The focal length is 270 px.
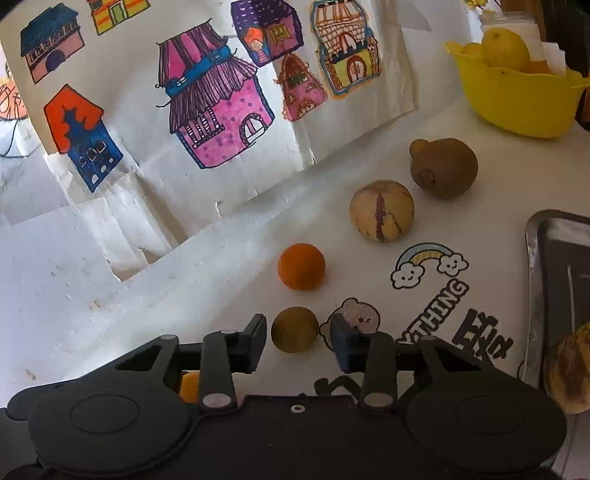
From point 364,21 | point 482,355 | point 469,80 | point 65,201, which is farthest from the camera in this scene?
point 469,80

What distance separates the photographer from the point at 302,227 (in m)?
0.244

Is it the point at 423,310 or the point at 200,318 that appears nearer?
the point at 423,310

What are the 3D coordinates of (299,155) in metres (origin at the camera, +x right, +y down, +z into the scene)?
(0.002, -0.089, 0.236)

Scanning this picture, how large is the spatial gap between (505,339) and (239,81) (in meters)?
0.257

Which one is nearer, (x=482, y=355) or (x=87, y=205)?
(x=482, y=355)

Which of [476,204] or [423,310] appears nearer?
[423,310]

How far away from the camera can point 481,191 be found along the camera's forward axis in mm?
209

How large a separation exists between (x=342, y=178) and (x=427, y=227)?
0.353 feet

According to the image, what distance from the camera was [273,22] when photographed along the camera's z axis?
0.528 feet

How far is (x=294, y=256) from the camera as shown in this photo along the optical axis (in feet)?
0.628

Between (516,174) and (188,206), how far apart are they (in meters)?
0.312

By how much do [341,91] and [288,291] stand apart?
190 millimetres

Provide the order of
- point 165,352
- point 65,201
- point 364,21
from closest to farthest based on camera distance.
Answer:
1. point 165,352
2. point 65,201
3. point 364,21

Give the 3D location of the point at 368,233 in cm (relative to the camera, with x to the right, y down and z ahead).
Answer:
(5.2, -1.6, 19.8)

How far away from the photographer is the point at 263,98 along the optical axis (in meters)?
0.194

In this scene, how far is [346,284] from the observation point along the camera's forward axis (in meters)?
0.193

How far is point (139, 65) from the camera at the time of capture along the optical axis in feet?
0.436

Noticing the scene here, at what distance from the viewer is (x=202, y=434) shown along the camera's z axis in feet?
0.147

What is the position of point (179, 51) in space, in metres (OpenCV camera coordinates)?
(-0.084, -0.144, 0.143)

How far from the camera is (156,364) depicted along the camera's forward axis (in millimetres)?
69

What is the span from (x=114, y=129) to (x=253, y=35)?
0.125 m

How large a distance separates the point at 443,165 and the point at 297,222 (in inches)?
5.42
